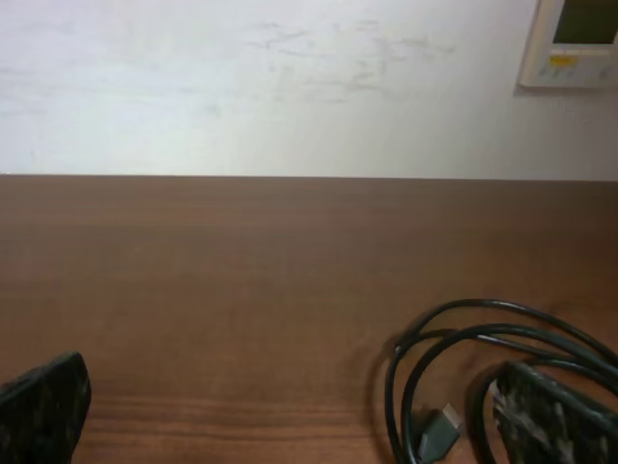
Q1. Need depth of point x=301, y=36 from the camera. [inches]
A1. 21.0 in

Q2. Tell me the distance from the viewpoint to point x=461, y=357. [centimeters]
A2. 33.2 cm

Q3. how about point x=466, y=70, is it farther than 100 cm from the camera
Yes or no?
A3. no

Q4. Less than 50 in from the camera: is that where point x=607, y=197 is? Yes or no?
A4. yes

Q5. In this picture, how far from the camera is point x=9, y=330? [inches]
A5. 13.1 in

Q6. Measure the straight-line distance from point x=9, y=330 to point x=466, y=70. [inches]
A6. 23.4 in

